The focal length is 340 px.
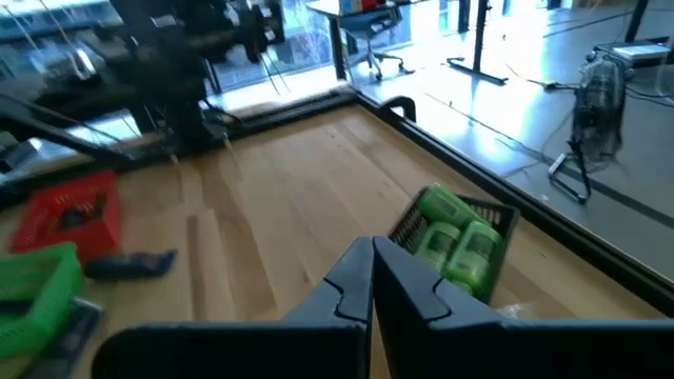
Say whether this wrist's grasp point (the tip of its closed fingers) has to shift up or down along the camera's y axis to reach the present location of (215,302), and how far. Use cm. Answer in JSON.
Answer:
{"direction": "down", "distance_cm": 11.0}

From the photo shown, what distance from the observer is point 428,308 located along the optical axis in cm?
6.2

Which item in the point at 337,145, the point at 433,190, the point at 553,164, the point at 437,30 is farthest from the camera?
the point at 437,30

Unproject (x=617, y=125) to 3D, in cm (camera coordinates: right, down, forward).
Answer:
(136.7, -31.5, 168.3)

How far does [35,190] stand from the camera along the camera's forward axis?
2.012ft

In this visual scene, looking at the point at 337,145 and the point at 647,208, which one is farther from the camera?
the point at 647,208

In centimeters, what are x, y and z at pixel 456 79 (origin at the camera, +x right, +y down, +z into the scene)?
(107.0, -104.1, 323.2)

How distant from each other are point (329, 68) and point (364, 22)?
2.092 ft

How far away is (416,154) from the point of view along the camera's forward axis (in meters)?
0.59

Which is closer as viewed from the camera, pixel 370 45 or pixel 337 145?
pixel 337 145

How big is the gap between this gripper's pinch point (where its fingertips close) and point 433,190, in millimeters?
287

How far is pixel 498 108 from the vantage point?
8.608 ft

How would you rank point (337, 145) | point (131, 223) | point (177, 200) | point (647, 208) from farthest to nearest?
1. point (647, 208)
2. point (337, 145)
3. point (177, 200)
4. point (131, 223)

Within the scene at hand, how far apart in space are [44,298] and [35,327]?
2.9 centimetres

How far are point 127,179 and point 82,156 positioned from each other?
16.4 centimetres

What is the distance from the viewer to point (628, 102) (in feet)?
7.95

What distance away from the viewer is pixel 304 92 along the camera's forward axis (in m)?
0.86

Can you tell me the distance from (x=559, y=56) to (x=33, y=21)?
15.197ft

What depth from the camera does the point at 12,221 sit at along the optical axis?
0.56 meters

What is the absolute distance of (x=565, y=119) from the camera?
7.686 feet

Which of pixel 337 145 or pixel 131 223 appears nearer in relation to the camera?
pixel 131 223

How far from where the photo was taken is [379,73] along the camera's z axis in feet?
11.58

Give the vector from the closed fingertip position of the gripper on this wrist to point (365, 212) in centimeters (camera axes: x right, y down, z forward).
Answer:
(2.0, 1.4, 37.0)

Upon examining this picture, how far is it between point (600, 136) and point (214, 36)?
6.028 feet

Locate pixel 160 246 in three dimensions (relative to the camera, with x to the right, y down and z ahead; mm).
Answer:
(-256, 81, 471)

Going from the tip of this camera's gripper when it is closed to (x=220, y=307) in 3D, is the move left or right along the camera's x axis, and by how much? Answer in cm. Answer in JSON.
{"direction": "left", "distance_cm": 14.7}

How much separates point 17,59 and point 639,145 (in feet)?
14.80
